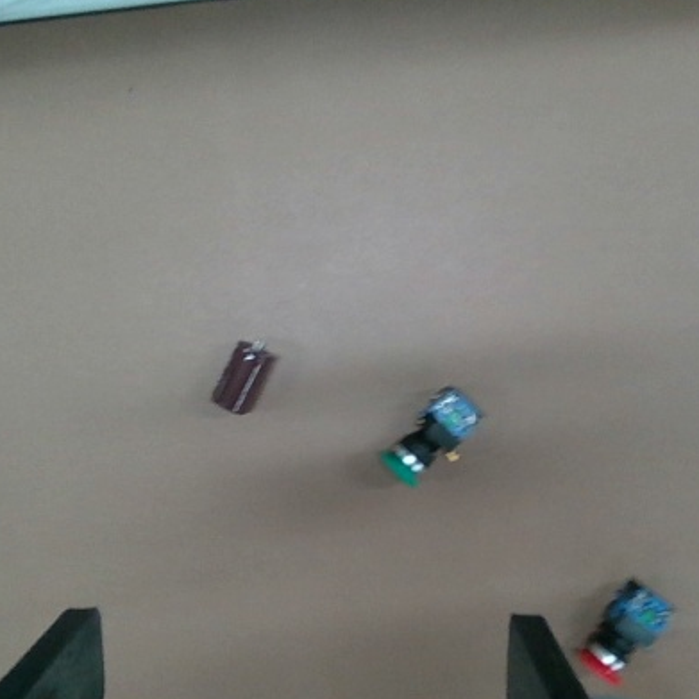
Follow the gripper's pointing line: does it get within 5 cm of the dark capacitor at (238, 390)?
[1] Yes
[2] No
2

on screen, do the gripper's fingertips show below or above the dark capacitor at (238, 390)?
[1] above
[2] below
2

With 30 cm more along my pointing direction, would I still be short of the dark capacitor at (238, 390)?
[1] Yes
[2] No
1

